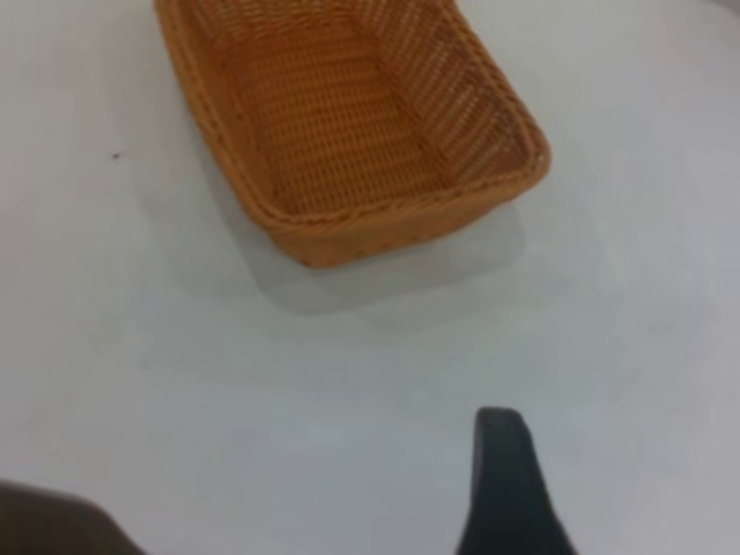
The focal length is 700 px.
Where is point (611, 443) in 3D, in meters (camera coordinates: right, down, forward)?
(0.155, 0.101, 0.444)

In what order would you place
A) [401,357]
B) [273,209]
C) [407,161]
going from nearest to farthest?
[273,209], [401,357], [407,161]

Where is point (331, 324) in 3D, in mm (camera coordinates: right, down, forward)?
(-22, 28, 469)

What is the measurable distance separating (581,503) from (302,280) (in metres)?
0.226

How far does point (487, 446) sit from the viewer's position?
0.109 meters

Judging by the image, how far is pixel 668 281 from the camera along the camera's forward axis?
1.673ft

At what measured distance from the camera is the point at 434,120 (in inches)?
20.93

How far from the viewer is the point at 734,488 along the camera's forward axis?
1.432 ft

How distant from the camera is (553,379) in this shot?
1.518 feet

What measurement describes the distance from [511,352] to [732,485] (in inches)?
6.08

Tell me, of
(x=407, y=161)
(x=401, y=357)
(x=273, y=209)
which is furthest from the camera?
(x=407, y=161)

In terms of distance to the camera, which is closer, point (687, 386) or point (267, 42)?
point (687, 386)

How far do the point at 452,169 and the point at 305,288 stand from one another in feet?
0.468

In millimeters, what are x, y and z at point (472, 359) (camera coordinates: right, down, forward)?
(71, 51, 465)

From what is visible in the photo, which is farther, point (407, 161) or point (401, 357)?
point (407, 161)

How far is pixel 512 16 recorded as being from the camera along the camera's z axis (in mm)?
641

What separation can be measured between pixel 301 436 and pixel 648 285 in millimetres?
270

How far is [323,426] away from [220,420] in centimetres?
6.2

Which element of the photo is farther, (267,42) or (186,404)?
(267,42)

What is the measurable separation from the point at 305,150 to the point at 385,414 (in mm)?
209

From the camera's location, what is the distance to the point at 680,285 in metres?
0.510

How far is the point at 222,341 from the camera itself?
17.91 inches

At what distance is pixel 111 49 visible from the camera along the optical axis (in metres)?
0.570
